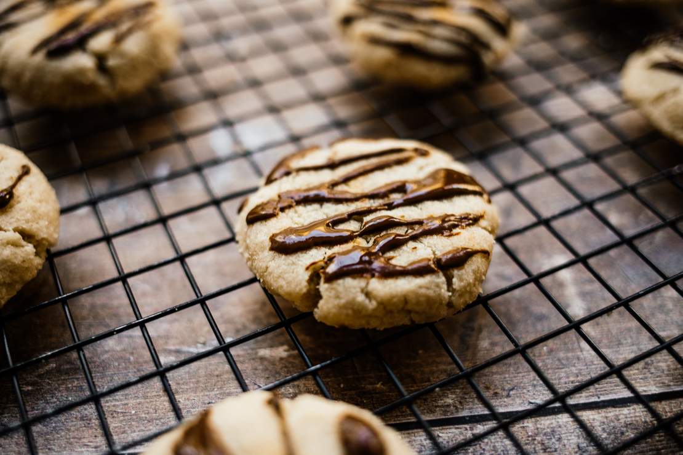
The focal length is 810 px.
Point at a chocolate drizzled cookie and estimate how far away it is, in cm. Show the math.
Pixel: (370, 233)
Edge pixels: (239, 227), (491, 237)
Span in the image = sqrt((491 - 239)^2 + (237 - 227)^2) = 252 px
True span ≈ 6.3 cm
Distance from the camera = focal length * true span / span in the image = 810 * 6.3 / 252 = 20.2 cm
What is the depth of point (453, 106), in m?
0.28
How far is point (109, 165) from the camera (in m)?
0.26
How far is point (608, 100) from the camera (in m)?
0.28
